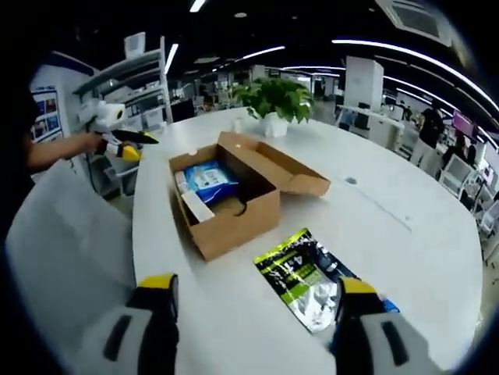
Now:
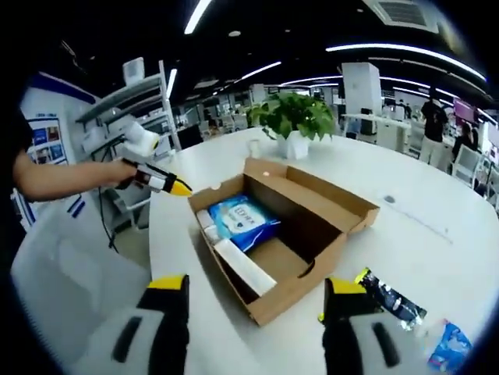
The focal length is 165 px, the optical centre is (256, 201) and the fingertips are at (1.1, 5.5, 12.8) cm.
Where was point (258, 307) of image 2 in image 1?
[199, 233]
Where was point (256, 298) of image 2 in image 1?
[196, 223]
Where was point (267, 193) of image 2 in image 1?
[232, 160]
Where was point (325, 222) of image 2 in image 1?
[266, 181]
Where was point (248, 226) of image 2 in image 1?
[212, 184]
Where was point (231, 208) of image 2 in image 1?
[204, 171]
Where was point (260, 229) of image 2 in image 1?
[220, 186]
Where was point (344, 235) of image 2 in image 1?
[277, 190]
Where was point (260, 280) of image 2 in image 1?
[207, 216]
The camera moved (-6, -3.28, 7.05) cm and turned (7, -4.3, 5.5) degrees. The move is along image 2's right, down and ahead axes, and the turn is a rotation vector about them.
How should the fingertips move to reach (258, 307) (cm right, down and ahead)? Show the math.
In image 1: (199, 233)
Lens distortion: too large to triangulate
Depth by eye: about 14.3 cm
Right of the camera: about 0.2 cm
Down from the camera: about 10.8 cm
From the fingertips = (right, down, depth) - fingertips = (0.2, 10.8, 14.3) - (1.1, 5.5, 12.8) = (-0.9, 5.3, 1.5) cm
Between the fingers? no
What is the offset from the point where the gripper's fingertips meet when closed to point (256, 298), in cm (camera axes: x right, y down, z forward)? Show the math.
In image 1: (196, 223)
Lens distortion: too large to triangulate
Depth by eye: about 17.8 cm
Right of the camera: about -0.1 cm
Down from the camera: about 11.9 cm
From the fingertips = (right, down, depth) - fingertips = (-0.1, 11.9, 17.8) - (1.1, 5.5, 12.8) = (-1.2, 6.4, 5.0) cm
Between the fingers? no
